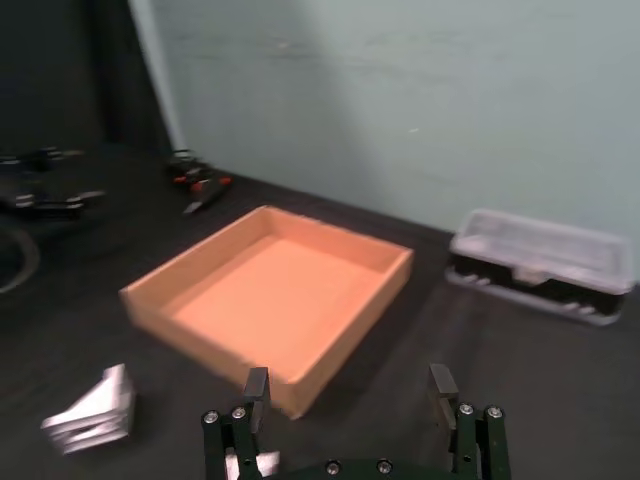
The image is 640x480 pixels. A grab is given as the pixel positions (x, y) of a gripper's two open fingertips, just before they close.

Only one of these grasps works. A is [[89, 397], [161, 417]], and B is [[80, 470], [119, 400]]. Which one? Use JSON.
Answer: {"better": "A", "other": "finger_hits_object"}

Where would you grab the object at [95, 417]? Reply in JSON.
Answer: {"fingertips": [[56, 477], [145, 373]]}

